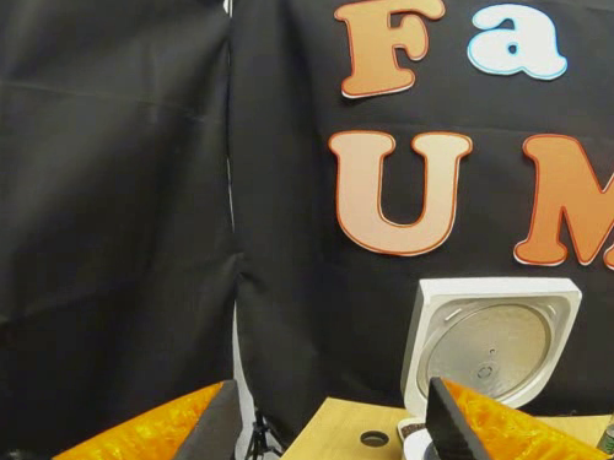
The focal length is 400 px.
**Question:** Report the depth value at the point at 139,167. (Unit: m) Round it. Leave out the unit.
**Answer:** 0.73

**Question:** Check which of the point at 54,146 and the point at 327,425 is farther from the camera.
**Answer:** point at 327,425

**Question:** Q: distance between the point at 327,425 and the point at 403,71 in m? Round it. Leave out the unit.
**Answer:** 0.92

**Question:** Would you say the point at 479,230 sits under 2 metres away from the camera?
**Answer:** yes

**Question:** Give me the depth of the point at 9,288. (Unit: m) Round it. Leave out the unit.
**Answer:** 0.47

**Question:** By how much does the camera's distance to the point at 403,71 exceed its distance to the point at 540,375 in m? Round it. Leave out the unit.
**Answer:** 0.37

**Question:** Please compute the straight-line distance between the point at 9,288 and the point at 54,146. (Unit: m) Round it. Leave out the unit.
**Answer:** 0.27

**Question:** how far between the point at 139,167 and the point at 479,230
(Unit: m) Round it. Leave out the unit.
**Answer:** 0.73

